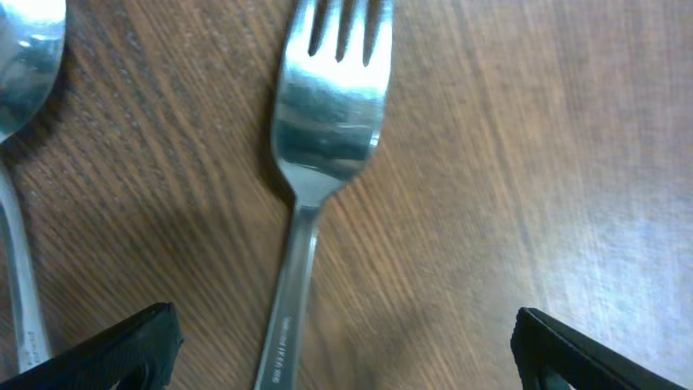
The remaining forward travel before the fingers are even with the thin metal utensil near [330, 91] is 2.0 cm.
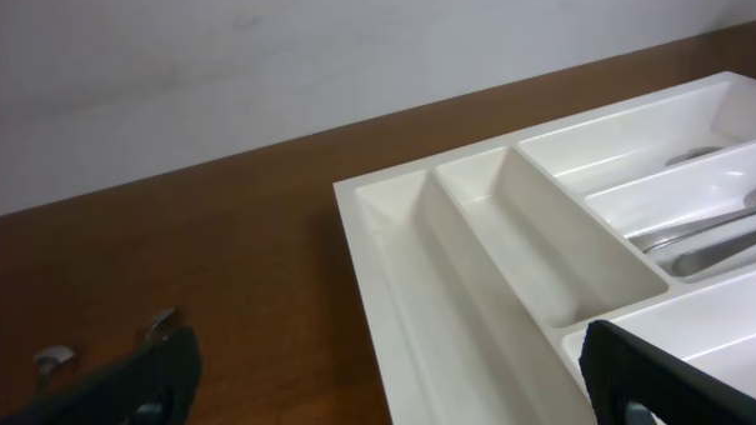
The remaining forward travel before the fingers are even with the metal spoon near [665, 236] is 20.3 cm.
